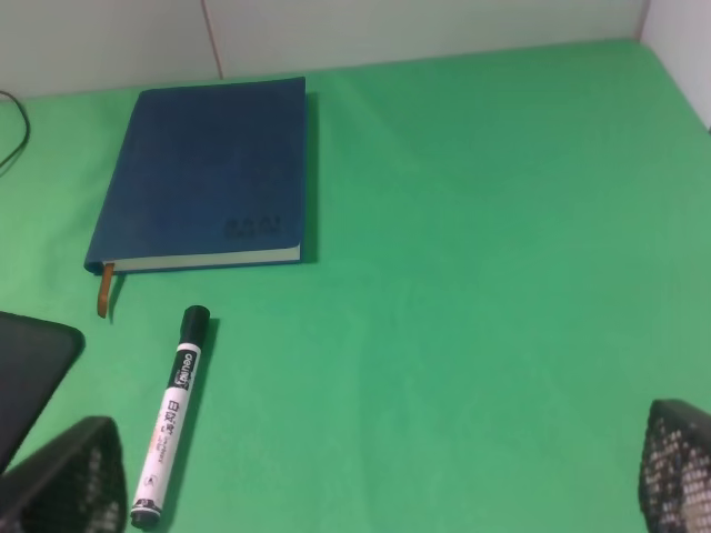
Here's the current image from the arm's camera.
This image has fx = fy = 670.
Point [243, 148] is 19 millimetres above the work surface.
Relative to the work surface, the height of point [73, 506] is 271 millimetres.
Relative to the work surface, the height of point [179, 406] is 15 millimetres.
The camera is 357 millimetres above the work surface.
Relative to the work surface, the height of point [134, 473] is 0 millimetres.
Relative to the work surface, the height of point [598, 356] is 0 millimetres.
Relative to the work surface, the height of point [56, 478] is 277 millimetres.
